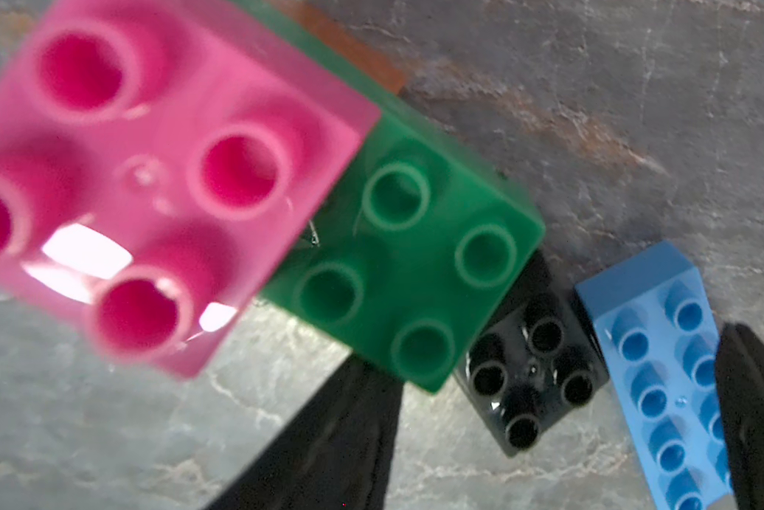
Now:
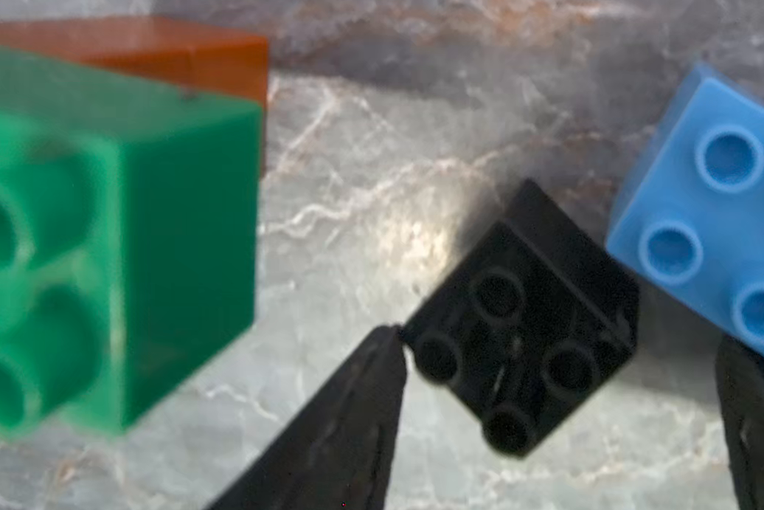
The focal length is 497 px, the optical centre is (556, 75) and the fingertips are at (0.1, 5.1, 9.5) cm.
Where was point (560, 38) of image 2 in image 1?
[616, 167]
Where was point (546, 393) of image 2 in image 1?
[552, 406]
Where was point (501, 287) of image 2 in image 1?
[552, 329]
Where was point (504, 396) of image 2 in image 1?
[529, 402]
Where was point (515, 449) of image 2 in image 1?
[521, 445]
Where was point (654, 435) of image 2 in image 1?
[562, 449]
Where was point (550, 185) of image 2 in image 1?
[569, 259]
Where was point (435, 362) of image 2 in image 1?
[490, 381]
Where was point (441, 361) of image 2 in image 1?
[494, 380]
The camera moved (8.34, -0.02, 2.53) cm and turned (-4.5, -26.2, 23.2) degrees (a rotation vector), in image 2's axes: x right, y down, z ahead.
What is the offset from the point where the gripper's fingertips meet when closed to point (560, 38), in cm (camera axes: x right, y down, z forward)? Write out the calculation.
Same point in image 1: (616, 167)
Lens distortion: small
With the camera's turn undone = (616, 167) rotated by (4.5, 26.2, -23.2) degrees = (903, 53)
Disparity in x = 903 - 560 = 343 px
Pixels from centre = 903 - 556 = 347 px
Depth = (focal length * move right - pixels from centre * move ahead) / disparity = (497 * 8.34 - 347 * 2.53) / 343 = (4144.98 - 877.91) / 343 = 3267.07 / 343 = 9.5 cm
Right of the camera = (x - centre x) * depth / focal length = (560 - 556) * 9.5 / 497 = 0.1 cm
Down from the camera = (y - centre y) * depth / focal length = (38 - 75) * 9.5 / 497 = -0.7 cm
Offset = (right, down, depth) - fingertips = (0.1, -0.7, 9.5) - (0.1, 5.1, 9.5) = (0.0, -5.8, 0.0) cm
Is that point where the fingertips would close? no
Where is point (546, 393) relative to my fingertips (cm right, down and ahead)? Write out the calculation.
Same point in image 1: (552, 406)
Lens distortion: small
With the camera's turn undone = (552, 406) rotated by (4.5, 26.2, -23.2) degrees = (932, 327)
Disparity in x = 932 - 546 = 386 px
Pixels from centre = 932 - 556 = 376 px
Depth = (focal length * move right - pixels from centre * move ahead) / disparity = (497 * 8.34 - 376 * 2.53) / 386 = (4144.98 - 951.28) / 386 = 3193.7 / 386 = 8.3 cm
Right of the camera: about -0.2 cm
Down from the camera: about 4.9 cm
Offset = (right, down, depth) - fingertips = (-0.2, 4.9, 8.3) - (0.1, 5.1, 9.5) = (-0.3, -0.2, -1.2) cm
Is that point where the fingertips would close? yes
